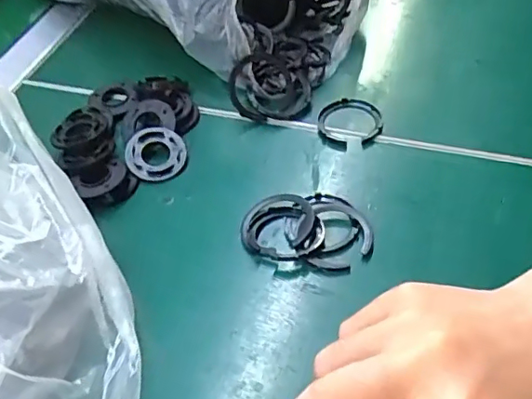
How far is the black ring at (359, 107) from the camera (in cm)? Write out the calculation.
Edge pixels: (317, 123), (383, 123)
Physical span ≈ 5.2 cm
Span in the image = 383 - 317 = 66 px
Focal length ≈ 550 px
Distance = focal length * physical span / span in the image = 550 * 5.2 / 66 = 43.3 cm
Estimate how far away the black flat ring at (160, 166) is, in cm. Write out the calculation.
Edge pixels: (124, 155), (188, 156)
Physical span ≈ 4.8 cm
Span in the image = sqrt((188 - 124)^2 + (156 - 155)^2) = 64 px
Distance = focal length * physical span / span in the image = 550 * 4.8 / 64 = 41.2 cm
